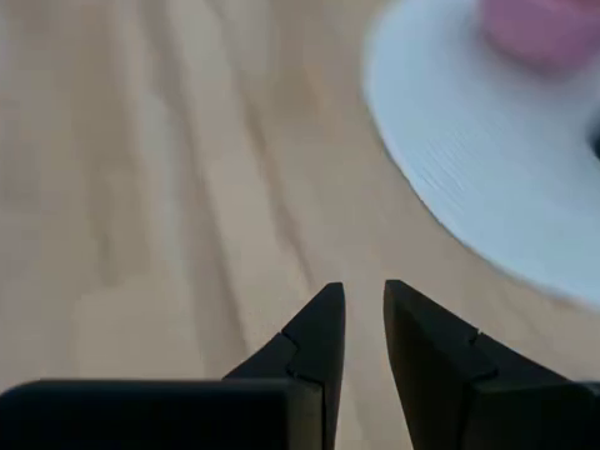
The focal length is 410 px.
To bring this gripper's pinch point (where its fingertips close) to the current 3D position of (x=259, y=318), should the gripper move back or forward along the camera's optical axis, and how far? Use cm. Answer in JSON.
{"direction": "forward", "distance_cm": 12.2}

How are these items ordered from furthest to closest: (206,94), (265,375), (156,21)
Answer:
(156,21)
(206,94)
(265,375)

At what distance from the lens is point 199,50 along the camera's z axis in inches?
14.08

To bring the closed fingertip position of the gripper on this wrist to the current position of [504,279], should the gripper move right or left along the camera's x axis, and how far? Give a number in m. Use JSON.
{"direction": "right", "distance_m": 0.107}

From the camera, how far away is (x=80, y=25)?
375mm

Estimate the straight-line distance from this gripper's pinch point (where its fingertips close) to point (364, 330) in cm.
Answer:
12.5

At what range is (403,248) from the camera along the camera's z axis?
0.248 metres

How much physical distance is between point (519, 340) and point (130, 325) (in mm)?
219

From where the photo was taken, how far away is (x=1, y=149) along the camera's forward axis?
305 millimetres

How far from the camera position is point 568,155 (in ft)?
0.908

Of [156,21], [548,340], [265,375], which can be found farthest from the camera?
[156,21]

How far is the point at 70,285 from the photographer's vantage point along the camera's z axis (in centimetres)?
24.9

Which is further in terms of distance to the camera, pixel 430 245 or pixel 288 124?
pixel 288 124

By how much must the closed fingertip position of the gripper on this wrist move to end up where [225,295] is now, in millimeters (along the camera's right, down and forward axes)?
(-60, 22, 129)

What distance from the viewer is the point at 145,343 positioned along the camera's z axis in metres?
0.226

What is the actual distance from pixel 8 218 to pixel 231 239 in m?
0.152

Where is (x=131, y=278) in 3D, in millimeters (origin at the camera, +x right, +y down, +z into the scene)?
(-101, 32, 248)

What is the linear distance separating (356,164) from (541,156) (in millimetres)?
133

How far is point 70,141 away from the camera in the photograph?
1.010ft

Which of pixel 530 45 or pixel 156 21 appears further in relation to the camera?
pixel 156 21

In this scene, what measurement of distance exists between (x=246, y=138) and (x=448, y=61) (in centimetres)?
18.6

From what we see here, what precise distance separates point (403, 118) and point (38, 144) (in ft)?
0.900

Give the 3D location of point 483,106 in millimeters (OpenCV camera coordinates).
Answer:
(144, -93, 308)

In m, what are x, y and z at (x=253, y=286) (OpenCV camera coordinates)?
(-0.027, 0.036, 0.239)

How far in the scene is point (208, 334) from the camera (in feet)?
0.745

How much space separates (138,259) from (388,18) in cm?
31.0

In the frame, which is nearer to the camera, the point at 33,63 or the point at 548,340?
the point at 548,340
